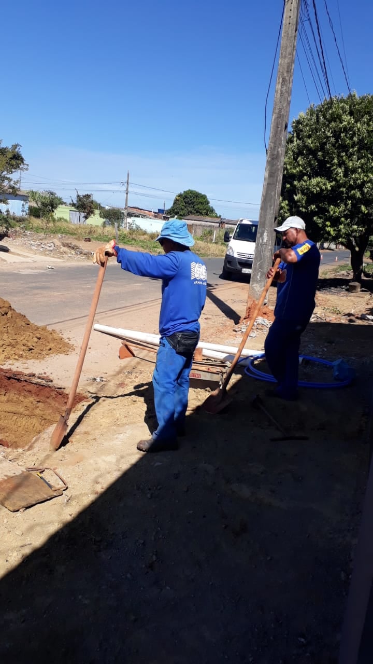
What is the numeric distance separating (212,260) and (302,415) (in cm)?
2514

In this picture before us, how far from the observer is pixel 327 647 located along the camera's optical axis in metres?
2.28

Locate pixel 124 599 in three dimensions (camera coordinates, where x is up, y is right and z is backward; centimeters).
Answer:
(-143, -33, -253)

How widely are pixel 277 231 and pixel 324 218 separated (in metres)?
8.88

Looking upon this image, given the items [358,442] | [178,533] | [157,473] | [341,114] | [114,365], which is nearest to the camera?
[178,533]

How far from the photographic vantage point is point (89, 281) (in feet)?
50.2

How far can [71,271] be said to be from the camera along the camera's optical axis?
60.3ft

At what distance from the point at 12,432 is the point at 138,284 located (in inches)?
442

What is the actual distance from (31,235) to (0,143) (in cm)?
635

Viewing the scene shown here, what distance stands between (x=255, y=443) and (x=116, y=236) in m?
31.3

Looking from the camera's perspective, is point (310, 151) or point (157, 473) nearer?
point (157, 473)

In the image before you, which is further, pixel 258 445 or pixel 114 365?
pixel 114 365

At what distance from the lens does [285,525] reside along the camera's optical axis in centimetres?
311

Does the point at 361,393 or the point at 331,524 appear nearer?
the point at 331,524

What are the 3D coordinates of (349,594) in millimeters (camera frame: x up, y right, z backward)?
(-1159, 722, -2096)

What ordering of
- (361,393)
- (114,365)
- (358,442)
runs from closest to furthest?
1. (358,442)
2. (361,393)
3. (114,365)

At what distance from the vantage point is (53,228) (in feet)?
112

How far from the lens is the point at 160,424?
13.2ft

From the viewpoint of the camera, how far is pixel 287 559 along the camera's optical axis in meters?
2.81

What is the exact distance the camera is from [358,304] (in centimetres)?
1201

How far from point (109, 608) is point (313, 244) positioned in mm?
3666

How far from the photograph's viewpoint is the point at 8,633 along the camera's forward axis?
7.57 ft

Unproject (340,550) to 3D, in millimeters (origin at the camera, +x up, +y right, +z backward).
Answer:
(-1321, 932, -2879)
